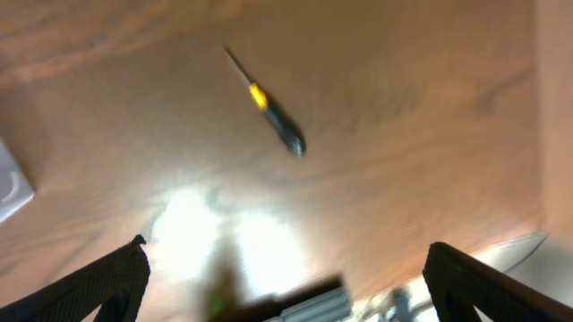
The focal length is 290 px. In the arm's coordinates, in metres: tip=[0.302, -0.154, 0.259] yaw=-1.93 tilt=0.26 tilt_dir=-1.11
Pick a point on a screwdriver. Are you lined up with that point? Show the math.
Screwdriver: pixel (289, 132)
Where the gripper would land: (244, 136)
Offset right in the image ≈ 0.053 m
Offset up in the image ≈ 0.006 m
Image right, in the arm's axes = (cos(yaw), sin(yaw)) = (cos(-1.93), sin(-1.93)) = (-0.352, -0.936)
Image up, in the arm's axes = (-sin(yaw), cos(yaw)) = (0.936, -0.352)
Move = offset right × image right + offset up × image up = 0.053 × (-0.352, -0.936) + 0.006 × (0.936, -0.352) = (-0.013, -0.052) m
Goal = tip + move = (0.302, -0.154) + (-0.013, -0.052) = (0.289, -0.206) m
Distance to move = √((-0.013)² + (-0.052)²) = 0.054 m
Lined up (within 0.02 m)? 0.054 ≥ 0.02, so no
